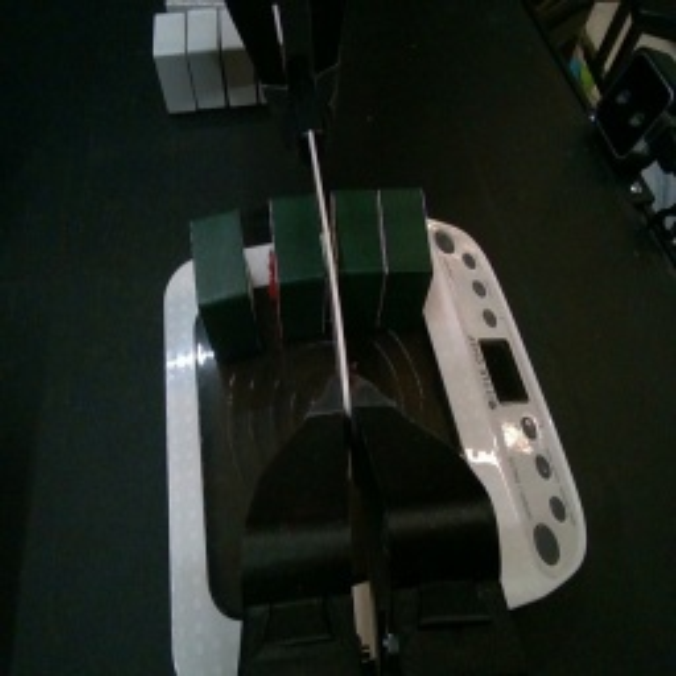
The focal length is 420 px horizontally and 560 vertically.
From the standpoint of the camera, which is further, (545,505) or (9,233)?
(9,233)

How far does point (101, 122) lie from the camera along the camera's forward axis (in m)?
0.302

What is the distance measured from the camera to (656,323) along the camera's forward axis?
0.262 m

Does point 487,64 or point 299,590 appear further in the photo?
point 487,64

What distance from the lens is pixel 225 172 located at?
0.290 metres

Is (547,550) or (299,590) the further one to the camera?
(547,550)

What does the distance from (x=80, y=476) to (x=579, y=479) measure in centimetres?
26.4

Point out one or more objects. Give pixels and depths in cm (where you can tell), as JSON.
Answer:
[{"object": "white cutting board", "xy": [503, 371], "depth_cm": 22.6}, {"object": "dark green sushi roll", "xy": [297, 252]}]

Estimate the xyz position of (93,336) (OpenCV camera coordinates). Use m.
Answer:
(-0.143, -0.002, 0.240)

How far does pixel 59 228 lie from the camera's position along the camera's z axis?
26.6 centimetres

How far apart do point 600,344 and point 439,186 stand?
13.0cm

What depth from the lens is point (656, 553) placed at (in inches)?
8.35

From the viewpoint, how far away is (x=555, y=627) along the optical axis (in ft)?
0.649

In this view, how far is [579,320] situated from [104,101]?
0.357 metres

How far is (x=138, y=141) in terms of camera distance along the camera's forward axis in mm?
297

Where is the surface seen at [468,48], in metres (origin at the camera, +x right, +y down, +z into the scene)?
(0.112, -0.189, 0.354)

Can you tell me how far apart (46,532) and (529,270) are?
0.977 feet

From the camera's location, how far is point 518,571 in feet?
0.604
